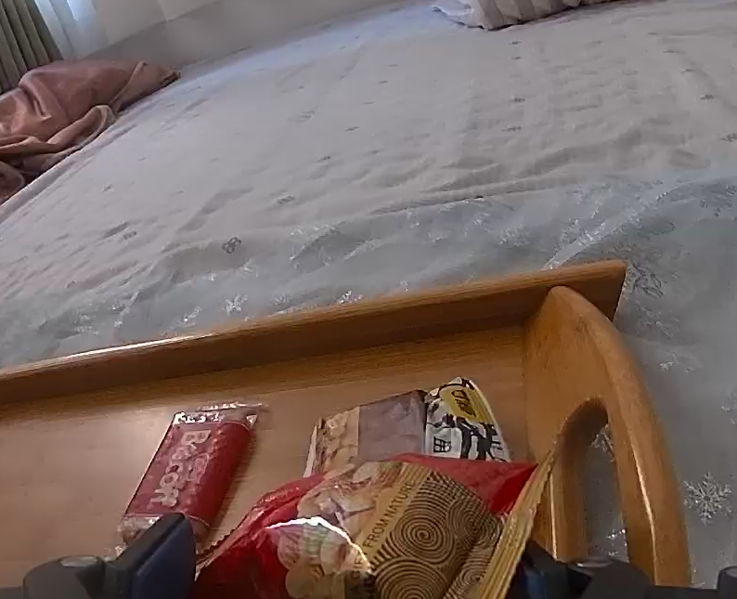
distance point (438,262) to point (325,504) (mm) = 205
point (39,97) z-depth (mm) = 1178
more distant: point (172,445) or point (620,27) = point (620,27)
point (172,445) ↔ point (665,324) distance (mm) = 182
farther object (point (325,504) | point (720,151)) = point (720,151)
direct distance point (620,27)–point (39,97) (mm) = 1022
